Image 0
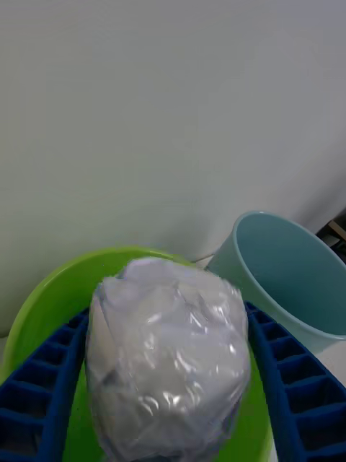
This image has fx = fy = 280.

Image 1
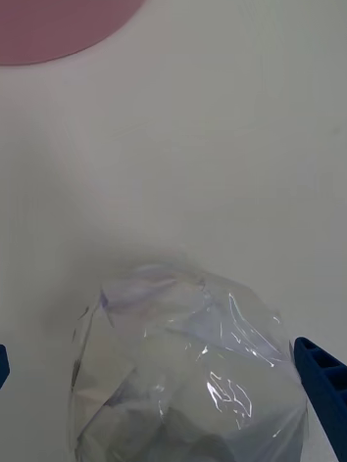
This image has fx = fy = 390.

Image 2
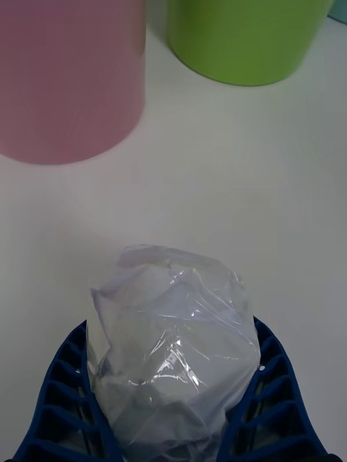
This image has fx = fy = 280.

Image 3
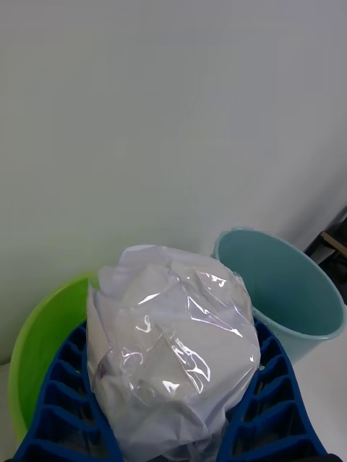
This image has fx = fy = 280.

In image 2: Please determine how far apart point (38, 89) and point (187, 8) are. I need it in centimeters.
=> Best guess: 16.1 centimeters.
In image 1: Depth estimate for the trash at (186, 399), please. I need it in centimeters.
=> Approximately 8.8 centimeters.
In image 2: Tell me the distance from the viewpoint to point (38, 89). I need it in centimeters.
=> Estimated at 16.1 centimeters.
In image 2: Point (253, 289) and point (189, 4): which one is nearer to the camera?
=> Point (253, 289) is closest.
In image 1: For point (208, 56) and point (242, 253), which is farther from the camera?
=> The more distant is point (208, 56).
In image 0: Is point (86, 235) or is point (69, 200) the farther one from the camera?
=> Point (86, 235), it's more distant.
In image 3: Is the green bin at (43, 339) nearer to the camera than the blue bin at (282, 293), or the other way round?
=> The green bin is in front.
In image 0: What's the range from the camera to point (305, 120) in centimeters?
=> Estimated at 42.0 centimeters.
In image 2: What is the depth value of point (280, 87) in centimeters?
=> 28.0 centimeters, roughly.
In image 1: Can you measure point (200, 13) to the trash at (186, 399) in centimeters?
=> Close to 18.8 centimeters.
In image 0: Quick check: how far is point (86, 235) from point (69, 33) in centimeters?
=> It's about 19.3 centimeters.
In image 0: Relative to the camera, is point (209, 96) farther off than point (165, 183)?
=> No
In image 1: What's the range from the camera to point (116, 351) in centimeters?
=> 9.5 centimeters from the camera.
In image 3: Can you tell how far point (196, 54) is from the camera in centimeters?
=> Roughly 25.5 centimeters from the viewpoint.
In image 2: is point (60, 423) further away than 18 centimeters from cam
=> No
